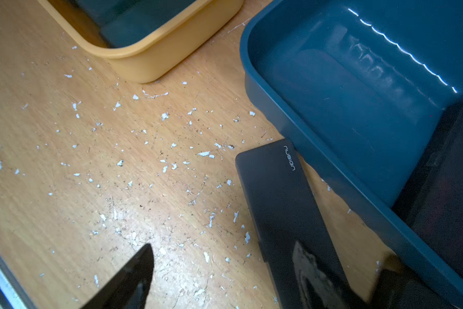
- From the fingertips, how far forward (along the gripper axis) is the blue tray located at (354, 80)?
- approx. 19 centimetres
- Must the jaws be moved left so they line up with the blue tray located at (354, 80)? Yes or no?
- no
